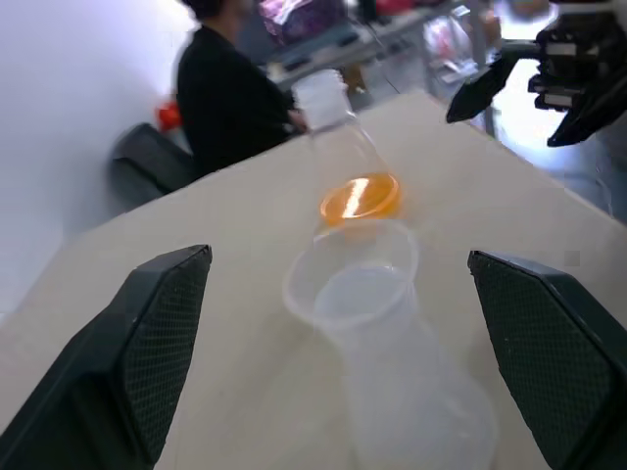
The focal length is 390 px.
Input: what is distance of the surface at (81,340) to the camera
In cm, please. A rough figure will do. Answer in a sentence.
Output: The depth of the surface at (81,340) is 6 cm.
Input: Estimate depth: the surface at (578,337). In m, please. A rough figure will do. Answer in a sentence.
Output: The range from the camera to the surface at (578,337) is 0.06 m.
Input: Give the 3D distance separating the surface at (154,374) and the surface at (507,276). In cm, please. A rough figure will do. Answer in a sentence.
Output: A straight line from the surface at (154,374) to the surface at (507,276) would be 7 cm long.
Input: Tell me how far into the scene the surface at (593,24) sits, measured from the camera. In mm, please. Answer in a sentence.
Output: Relative to the camera, the surface at (593,24) sits at a depth of 239 mm.
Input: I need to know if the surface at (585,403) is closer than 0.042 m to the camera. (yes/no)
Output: no
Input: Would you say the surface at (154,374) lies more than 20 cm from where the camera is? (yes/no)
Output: no
